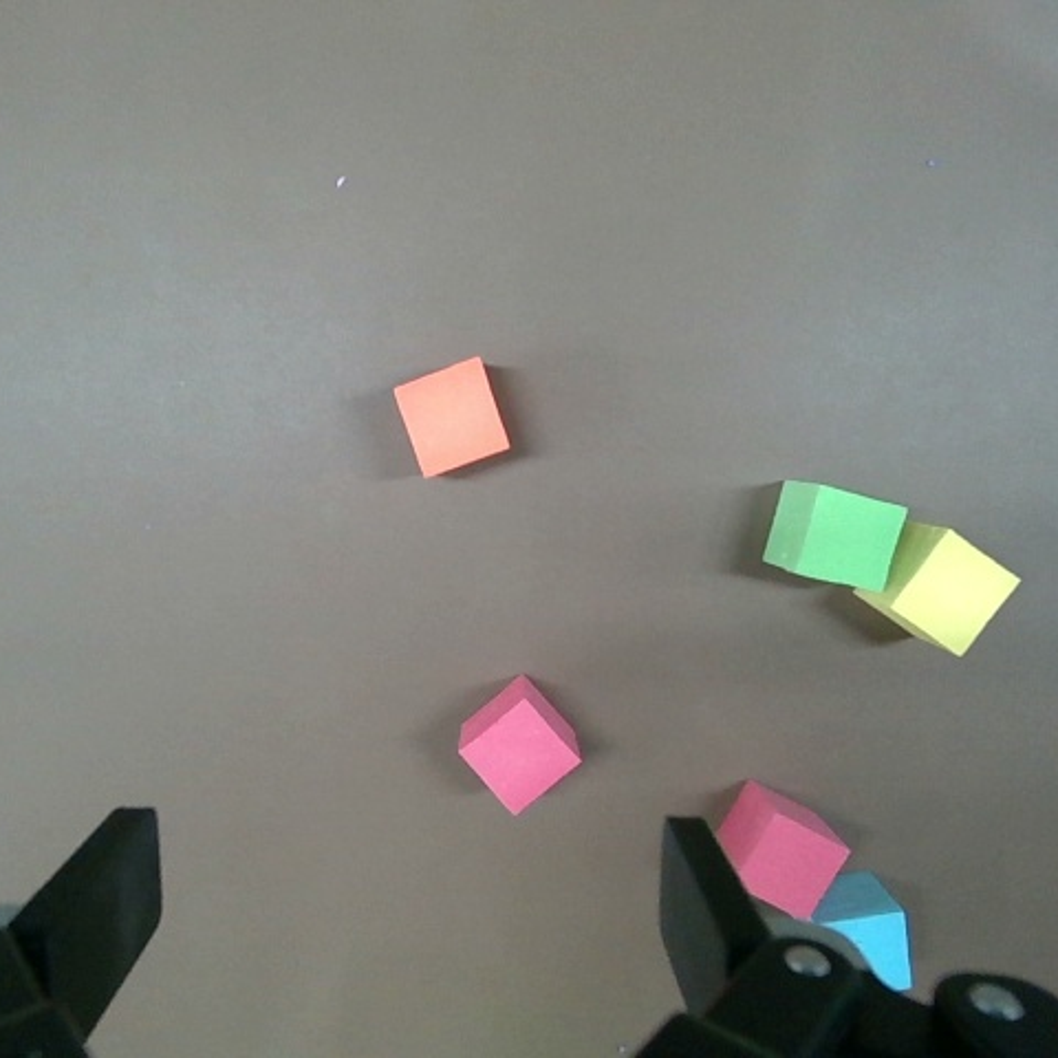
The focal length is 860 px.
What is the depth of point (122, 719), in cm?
64.3
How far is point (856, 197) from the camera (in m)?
0.583
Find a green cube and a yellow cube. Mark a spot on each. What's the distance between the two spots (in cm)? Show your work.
Green cube: at (834, 534), depth ≈ 55.2 cm
Yellow cube: at (946, 589), depth ≈ 55.3 cm
Difference in the image plane ≈ 8.3 cm
Depth difference = 55.3 - 55.2 = 0.1 cm
Total distance = √(difference in the image plane² + depth difference²) = √(8.3² + 0.1²) = 8.3 cm
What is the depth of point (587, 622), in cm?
62.4
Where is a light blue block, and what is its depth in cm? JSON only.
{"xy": [858, 909], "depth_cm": 59.7}
